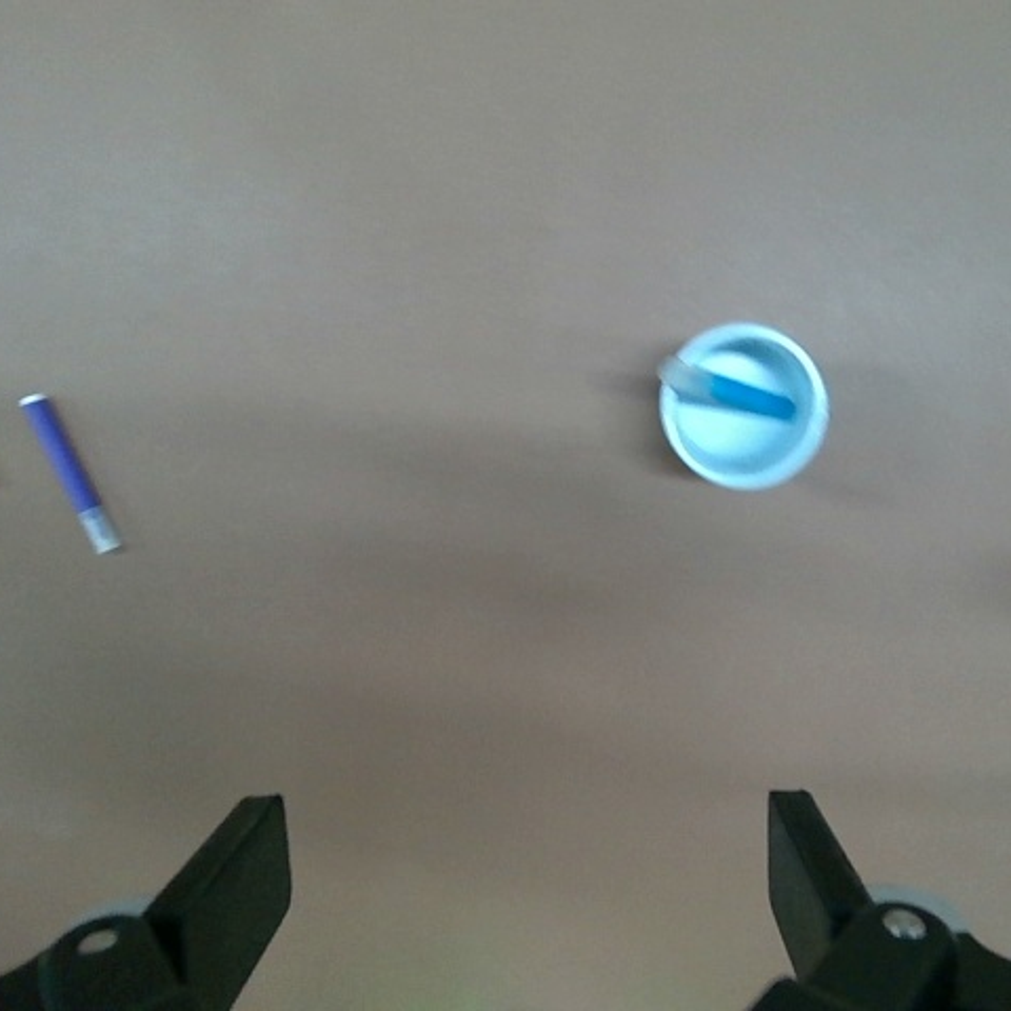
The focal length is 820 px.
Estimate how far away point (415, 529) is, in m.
0.60
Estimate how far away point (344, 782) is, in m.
0.65
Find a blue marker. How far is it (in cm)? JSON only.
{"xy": [36, 405], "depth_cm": 62.2}
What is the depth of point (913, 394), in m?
0.53
